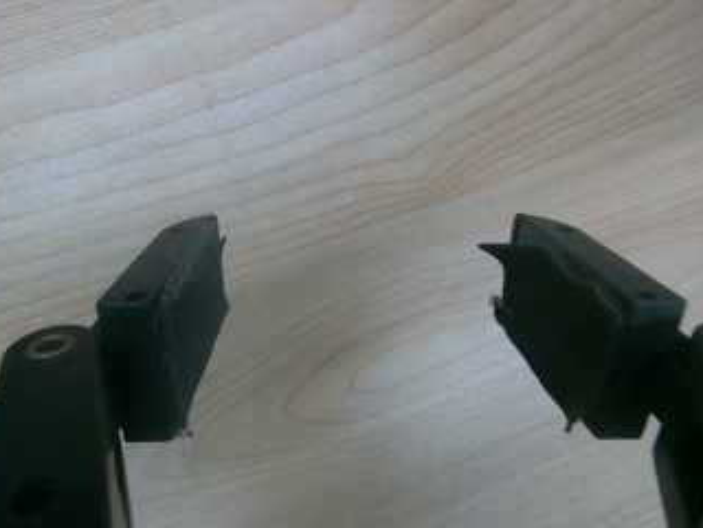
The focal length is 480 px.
* **depth at the spot at 286,485:** 144 millimeters.
* **nearer item, the spot at 587,469 vs the spot at 682,357:** The spot at 682,357.
* **distance camera to the spot at 438,190:** 161 millimeters.
* **depth of the spot at 629,447:** 161 millimeters.
* **estimated depth of the spot at 308,141:** 156 millimeters.
* **the spot at 286,485 → the spot at 629,447 length:** 114 millimeters.
